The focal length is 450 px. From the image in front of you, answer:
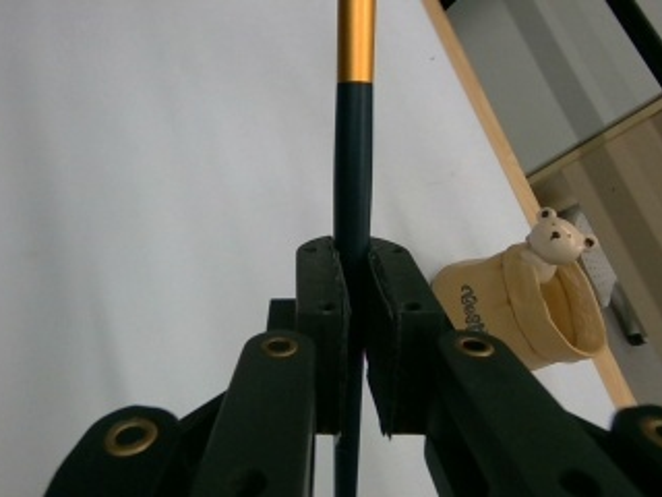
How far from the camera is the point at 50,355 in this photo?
0.167 m

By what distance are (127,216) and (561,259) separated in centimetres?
22.9

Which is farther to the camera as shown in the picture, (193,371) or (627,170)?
(627,170)

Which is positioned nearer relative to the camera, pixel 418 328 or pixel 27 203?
pixel 418 328

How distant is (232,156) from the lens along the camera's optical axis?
0.266 m

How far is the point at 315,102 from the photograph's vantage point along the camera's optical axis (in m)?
0.337

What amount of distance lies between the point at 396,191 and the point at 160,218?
0.617ft

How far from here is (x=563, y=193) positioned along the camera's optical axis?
1.681m

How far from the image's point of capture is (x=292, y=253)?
261 mm

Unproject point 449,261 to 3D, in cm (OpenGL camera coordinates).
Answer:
(9.1, -1.0, -35.1)

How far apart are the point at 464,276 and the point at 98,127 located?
0.230 meters

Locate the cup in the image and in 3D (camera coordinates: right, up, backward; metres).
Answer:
(518, 311), at (0.106, -0.036, -0.260)

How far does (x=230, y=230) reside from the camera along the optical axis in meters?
0.242

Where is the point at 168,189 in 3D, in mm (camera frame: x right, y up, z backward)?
(-84, 31, -230)

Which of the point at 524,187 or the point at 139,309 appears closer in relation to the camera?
the point at 139,309

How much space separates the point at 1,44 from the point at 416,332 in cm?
24.8

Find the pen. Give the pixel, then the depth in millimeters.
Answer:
(354, 156), 95 millimeters

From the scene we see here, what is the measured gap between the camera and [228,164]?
0.260 metres

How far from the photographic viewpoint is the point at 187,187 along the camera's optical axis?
0.237 meters
